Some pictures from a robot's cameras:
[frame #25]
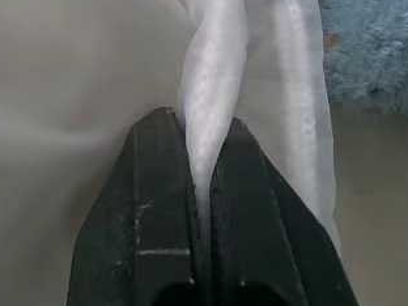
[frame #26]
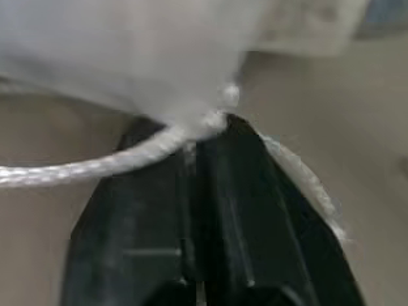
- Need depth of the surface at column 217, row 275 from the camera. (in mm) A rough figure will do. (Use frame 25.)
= 66
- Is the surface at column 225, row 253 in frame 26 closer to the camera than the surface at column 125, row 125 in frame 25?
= yes
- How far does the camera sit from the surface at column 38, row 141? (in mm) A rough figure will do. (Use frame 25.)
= 79
